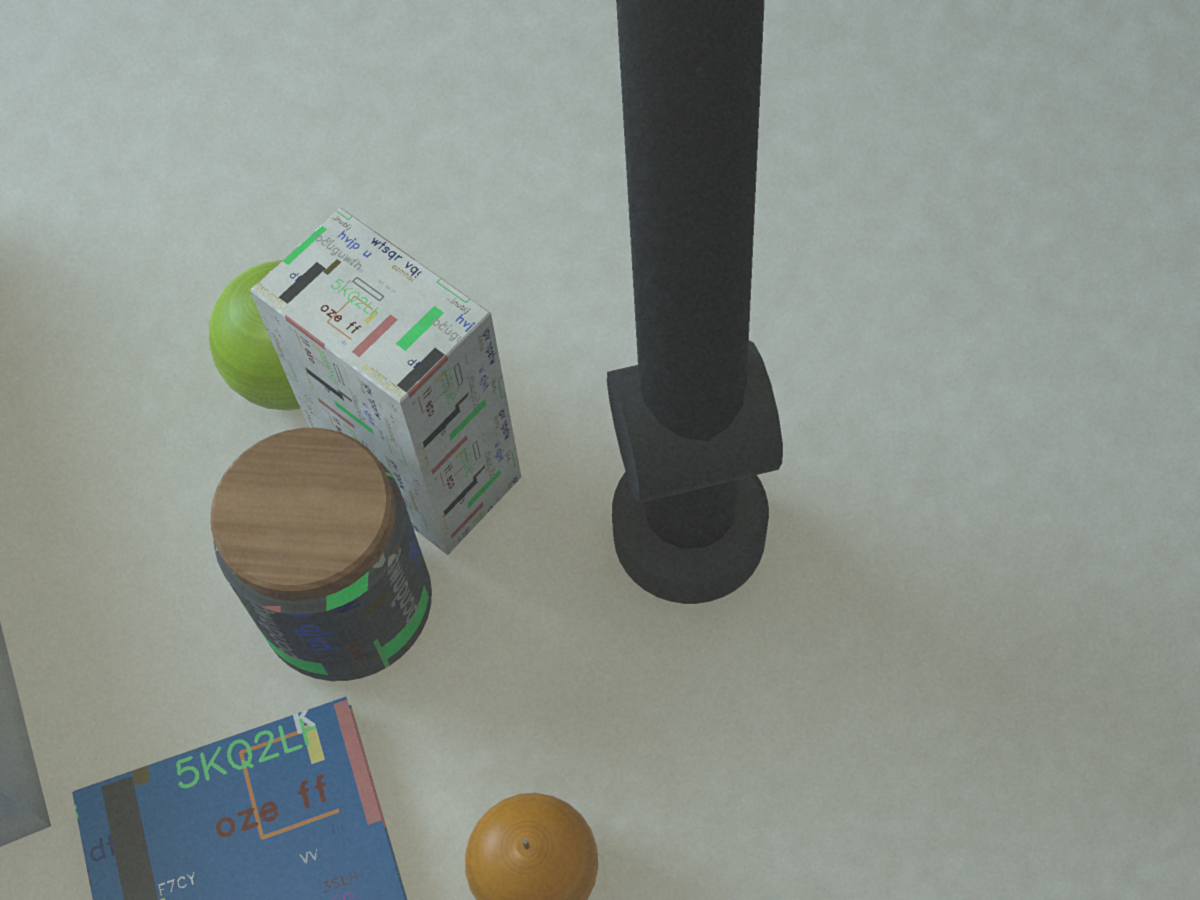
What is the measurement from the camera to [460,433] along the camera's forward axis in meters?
0.70

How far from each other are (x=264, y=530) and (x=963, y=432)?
1.207ft

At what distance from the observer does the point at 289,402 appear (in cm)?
78.5

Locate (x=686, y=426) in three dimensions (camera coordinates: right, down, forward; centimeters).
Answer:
(3.6, -1.0, 63.2)

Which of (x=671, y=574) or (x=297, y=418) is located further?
(x=297, y=418)

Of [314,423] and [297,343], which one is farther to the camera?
[314,423]

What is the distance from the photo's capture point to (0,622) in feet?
2.53

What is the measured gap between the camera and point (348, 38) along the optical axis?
3.103ft

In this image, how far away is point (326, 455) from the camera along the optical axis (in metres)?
0.68

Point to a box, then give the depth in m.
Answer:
[395,371], 0.644 m

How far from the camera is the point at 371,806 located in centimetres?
70.5

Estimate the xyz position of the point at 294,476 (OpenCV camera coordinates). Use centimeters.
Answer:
(-13.6, 1.2, 67.3)

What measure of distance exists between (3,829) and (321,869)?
15.0cm

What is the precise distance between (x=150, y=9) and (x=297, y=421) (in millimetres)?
326

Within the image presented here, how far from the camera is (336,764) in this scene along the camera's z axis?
71.5 cm

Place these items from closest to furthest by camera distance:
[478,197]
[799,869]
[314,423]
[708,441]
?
[708,441], [799,869], [314,423], [478,197]

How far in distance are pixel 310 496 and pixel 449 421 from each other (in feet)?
0.23

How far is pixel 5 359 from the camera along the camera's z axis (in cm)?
84.4
